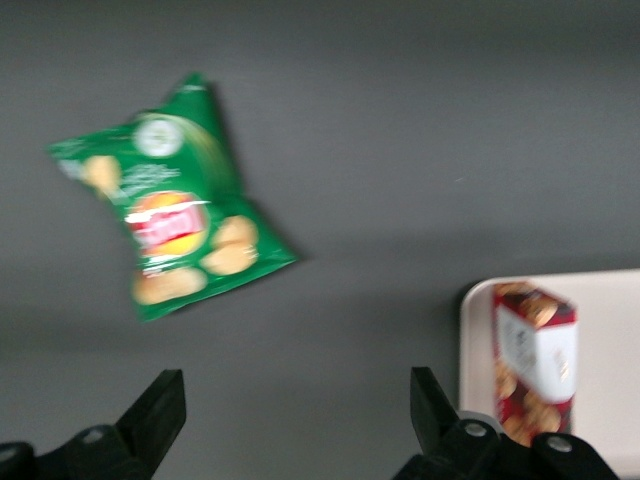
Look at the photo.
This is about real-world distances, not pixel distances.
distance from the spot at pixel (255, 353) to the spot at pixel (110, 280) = 7.0 inches.
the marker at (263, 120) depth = Marker not visible.
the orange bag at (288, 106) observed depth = Not found.
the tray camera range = 17.7 inches.
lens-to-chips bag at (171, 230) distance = 14.9 inches.
